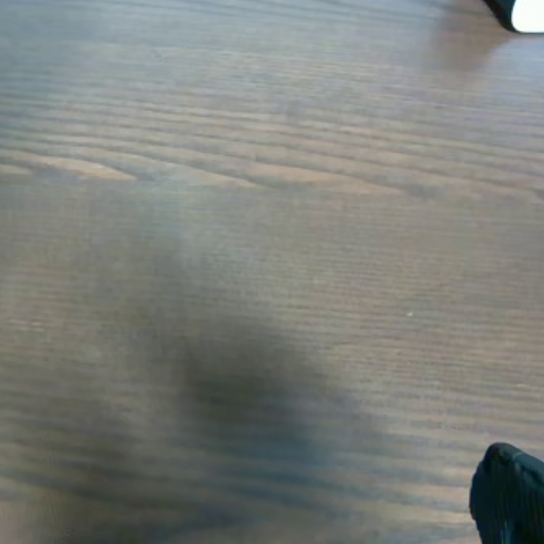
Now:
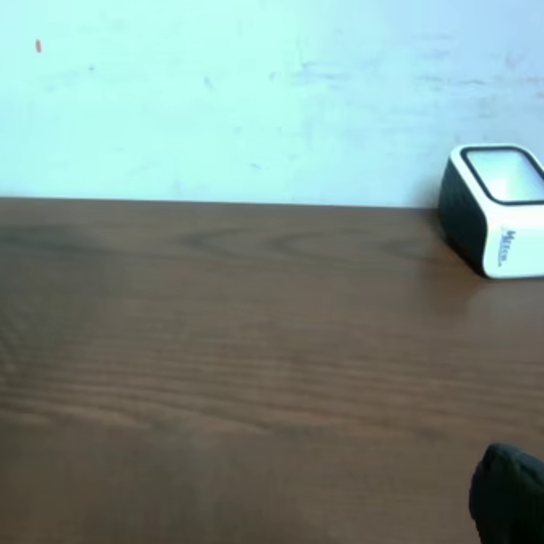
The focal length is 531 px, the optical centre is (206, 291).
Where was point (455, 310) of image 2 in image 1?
[471, 66]
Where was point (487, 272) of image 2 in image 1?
[515, 25]
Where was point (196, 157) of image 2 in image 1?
out of view
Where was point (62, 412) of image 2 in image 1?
[39, 163]
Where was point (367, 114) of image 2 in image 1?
out of view
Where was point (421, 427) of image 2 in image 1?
[415, 186]
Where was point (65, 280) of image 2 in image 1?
[33, 20]
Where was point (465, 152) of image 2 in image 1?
out of view
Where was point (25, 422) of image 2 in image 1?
[0, 172]
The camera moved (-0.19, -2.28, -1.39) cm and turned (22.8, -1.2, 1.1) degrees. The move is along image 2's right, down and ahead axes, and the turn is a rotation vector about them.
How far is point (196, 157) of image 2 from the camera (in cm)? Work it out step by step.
Same point in image 1: out of view, so can't triangulate
Depth by eye ≈ 60.4 cm
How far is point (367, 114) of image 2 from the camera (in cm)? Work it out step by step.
Same point in image 1: out of view, so can't triangulate
Depth by eye ≈ 57.6 cm
